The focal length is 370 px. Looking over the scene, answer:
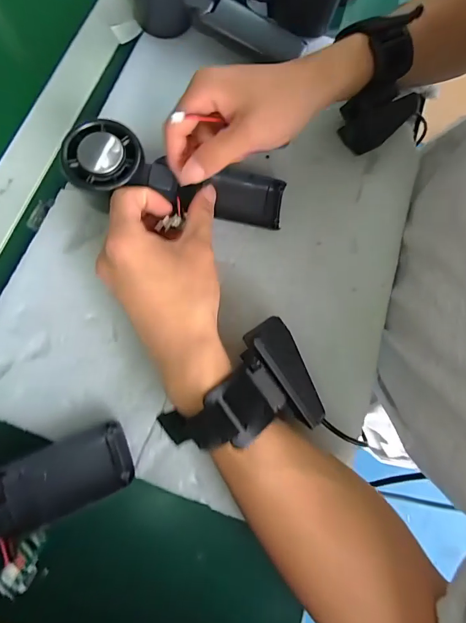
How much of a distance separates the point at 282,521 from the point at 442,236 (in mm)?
207

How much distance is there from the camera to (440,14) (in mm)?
273

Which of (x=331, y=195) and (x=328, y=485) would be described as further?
(x=331, y=195)

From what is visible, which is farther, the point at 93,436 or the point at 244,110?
the point at 93,436

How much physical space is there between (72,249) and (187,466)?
180 mm

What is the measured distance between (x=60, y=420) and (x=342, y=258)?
9.32 inches

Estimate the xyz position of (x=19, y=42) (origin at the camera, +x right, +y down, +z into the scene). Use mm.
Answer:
(-420, -533, 642)

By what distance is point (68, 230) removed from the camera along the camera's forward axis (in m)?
0.289

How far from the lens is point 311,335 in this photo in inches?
11.26

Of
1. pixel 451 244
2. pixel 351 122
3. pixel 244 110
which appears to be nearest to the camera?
pixel 244 110

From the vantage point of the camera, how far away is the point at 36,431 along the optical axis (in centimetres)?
27.4

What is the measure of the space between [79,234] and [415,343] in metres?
0.266

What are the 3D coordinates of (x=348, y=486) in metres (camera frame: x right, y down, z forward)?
(0.069, 0.098, 0.247)

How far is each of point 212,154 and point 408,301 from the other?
0.182m

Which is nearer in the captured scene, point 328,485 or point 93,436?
point 328,485

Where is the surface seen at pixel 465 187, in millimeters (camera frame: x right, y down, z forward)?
(157, -86, 238)

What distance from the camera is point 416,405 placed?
0.918 ft

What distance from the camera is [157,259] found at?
8.86 inches

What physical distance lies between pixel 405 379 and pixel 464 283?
0.091m

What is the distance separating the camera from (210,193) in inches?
10.22

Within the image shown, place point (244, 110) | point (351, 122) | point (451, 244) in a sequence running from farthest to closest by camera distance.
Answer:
point (351, 122) > point (451, 244) > point (244, 110)

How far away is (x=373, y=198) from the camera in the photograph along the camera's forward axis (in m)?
0.298

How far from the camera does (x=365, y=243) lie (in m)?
0.296
